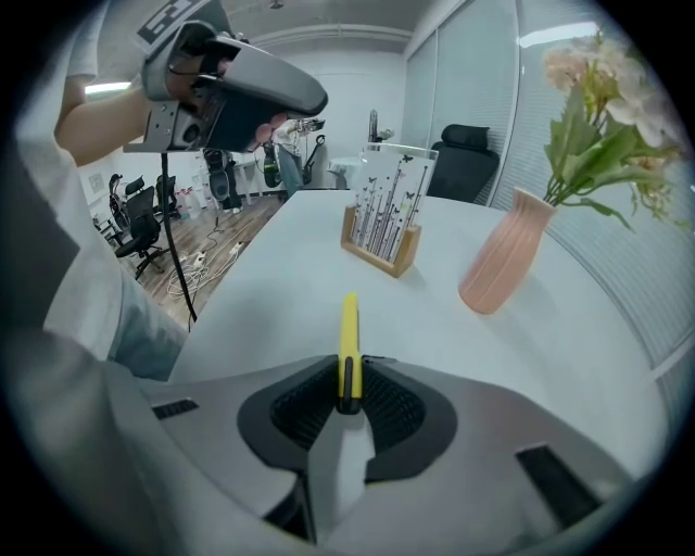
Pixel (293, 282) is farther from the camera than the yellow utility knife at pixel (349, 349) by seven centimetres.
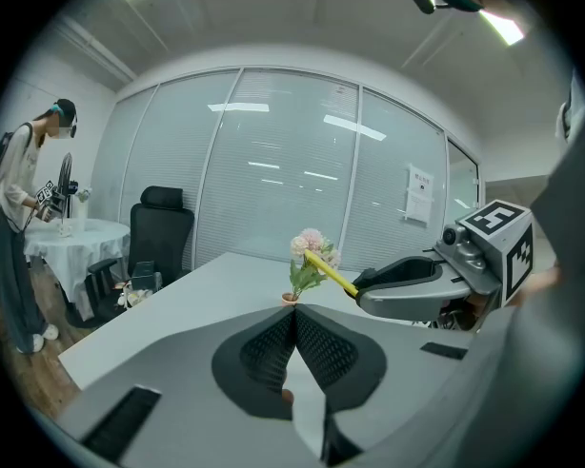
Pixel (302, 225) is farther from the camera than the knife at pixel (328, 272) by eighty-eight centimetres.
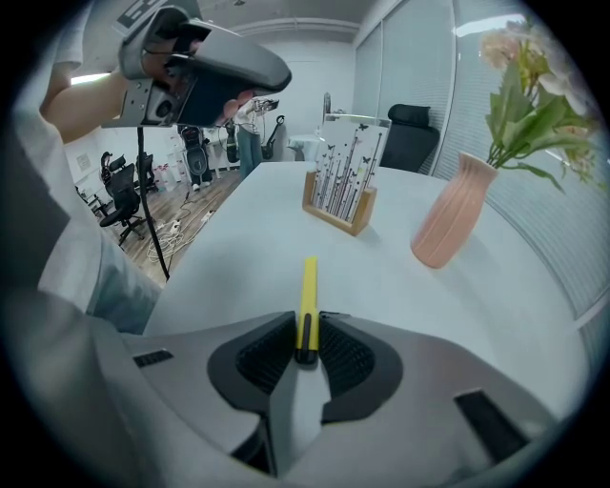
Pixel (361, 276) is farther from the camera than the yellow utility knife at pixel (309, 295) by two centimetres.
